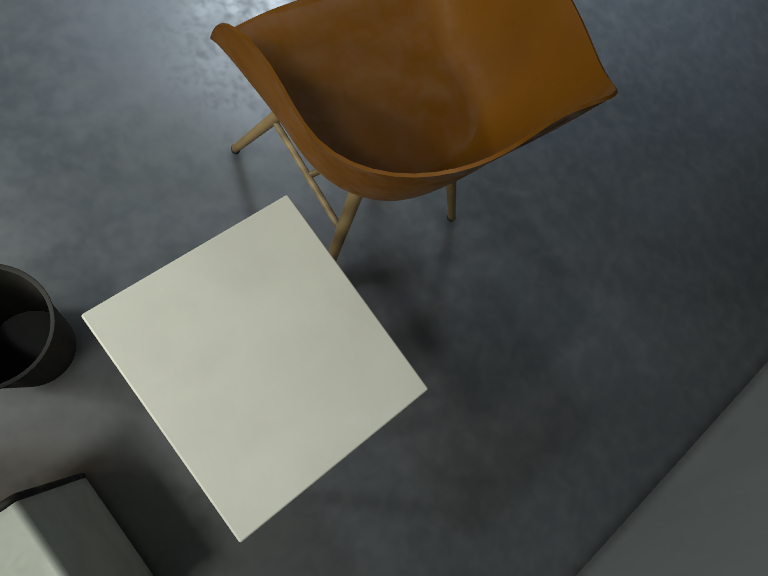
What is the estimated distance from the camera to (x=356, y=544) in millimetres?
1298

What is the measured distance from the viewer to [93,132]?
1363 mm

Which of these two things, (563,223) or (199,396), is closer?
(199,396)

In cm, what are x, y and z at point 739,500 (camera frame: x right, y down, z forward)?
(81.4, 48.7, 127.8)

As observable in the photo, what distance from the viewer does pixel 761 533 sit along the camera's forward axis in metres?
1.151

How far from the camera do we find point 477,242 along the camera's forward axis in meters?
1.571

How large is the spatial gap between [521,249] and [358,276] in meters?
0.492

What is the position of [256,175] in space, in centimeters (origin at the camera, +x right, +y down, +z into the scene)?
(-33.1, -29.2, 144.7)

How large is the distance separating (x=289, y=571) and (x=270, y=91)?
101.4cm

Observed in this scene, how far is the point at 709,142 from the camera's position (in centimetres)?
189.9

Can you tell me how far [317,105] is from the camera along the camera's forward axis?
108.1 cm

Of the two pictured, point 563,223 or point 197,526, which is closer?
point 197,526

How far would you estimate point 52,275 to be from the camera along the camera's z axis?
1264 mm

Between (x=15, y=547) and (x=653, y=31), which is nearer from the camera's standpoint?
(x=15, y=547)

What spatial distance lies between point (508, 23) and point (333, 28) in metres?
0.344

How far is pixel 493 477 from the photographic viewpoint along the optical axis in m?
1.422

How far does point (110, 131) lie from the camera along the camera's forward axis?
1375mm

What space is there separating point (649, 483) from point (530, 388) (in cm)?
42.8

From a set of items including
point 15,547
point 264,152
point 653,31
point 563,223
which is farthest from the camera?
point 653,31

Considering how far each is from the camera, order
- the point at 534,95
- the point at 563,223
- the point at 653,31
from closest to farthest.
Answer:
1. the point at 534,95
2. the point at 563,223
3. the point at 653,31

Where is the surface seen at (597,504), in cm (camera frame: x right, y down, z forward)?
(56.6, 57.4, 147.9)

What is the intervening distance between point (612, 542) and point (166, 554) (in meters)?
1.088

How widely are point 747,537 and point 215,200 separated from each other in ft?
4.647
